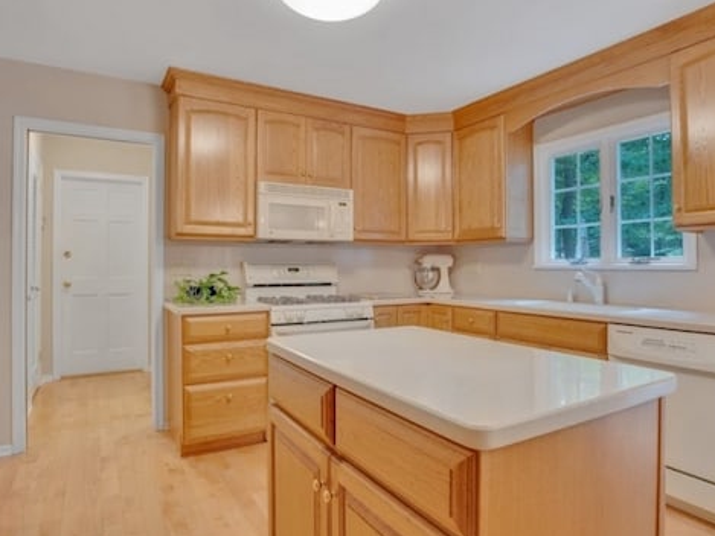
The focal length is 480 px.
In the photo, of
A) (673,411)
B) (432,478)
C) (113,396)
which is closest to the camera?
(432,478)

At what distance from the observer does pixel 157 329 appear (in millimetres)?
3371

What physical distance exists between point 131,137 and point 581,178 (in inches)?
124

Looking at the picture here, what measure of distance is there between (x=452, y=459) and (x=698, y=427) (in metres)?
1.85

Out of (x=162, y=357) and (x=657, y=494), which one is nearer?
(x=657, y=494)

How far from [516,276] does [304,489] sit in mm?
2822

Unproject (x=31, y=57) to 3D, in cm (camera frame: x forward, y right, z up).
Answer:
(292, -197, 128)

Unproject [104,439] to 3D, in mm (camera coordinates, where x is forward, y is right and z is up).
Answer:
(3205, -1687, -1146)

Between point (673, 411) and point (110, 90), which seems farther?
point (110, 90)

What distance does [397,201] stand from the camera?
399 cm

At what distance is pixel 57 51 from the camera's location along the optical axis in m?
2.82

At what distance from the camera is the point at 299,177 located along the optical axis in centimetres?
354

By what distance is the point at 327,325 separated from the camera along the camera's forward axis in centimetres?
325

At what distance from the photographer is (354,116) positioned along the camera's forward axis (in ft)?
12.4

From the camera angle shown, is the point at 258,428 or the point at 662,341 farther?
the point at 258,428

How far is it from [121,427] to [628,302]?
140 inches

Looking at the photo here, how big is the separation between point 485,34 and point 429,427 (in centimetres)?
237

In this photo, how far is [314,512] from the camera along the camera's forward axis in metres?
1.31

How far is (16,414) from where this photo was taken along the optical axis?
2.95 meters

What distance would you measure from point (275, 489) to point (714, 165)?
7.94 feet

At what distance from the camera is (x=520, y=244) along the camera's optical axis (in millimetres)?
3737

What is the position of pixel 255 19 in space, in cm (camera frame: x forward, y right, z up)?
(241, -51, 126)

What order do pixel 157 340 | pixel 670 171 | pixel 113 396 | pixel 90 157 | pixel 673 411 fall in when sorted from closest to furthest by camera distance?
pixel 673 411, pixel 670 171, pixel 157 340, pixel 113 396, pixel 90 157
